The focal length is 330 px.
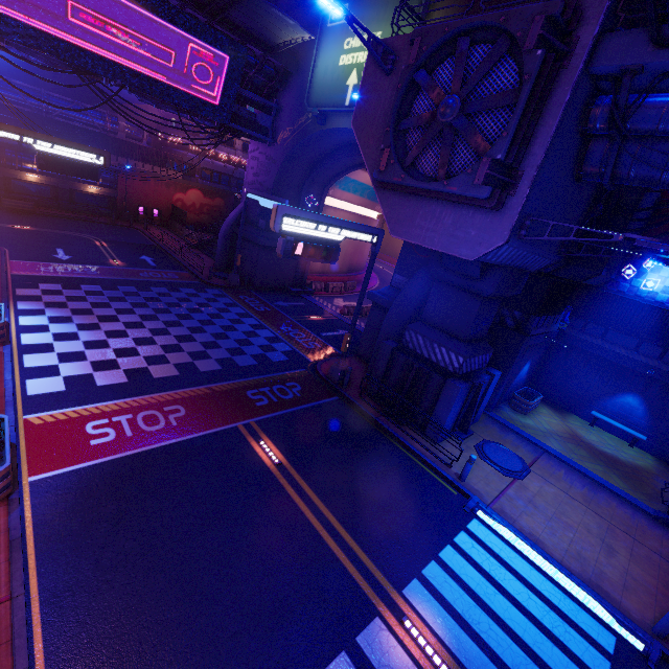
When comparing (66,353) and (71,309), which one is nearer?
(66,353)

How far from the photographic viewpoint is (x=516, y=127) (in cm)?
795

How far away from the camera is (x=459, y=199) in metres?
9.19

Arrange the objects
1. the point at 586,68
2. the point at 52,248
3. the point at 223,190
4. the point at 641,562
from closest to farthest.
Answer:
the point at 586,68, the point at 641,562, the point at 52,248, the point at 223,190

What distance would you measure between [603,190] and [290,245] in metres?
15.7

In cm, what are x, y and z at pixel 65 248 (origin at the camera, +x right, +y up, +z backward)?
(-1999, 641, -2484)

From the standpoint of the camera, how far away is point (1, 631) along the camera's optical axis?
542 cm

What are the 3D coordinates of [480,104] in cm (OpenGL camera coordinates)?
(379, 599, -870)

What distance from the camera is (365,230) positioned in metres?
13.2

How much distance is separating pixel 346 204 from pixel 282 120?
1011 cm

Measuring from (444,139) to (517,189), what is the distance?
2.50 meters

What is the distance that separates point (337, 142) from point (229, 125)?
7296 millimetres

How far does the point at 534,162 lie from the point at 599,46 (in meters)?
2.69

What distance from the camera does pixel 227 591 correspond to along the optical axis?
695 cm

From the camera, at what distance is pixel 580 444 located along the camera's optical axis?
16.3 m

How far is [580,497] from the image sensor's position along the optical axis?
12656 millimetres

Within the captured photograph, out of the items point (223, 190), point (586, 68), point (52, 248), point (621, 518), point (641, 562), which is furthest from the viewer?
point (223, 190)

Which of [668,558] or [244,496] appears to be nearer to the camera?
[244,496]

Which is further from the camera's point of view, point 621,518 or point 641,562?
point 621,518

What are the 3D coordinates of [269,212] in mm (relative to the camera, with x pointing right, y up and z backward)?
(-4346, 8100, -22250)

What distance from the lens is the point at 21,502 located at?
296 inches

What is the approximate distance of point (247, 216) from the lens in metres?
28.4

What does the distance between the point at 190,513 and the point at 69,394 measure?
633 centimetres
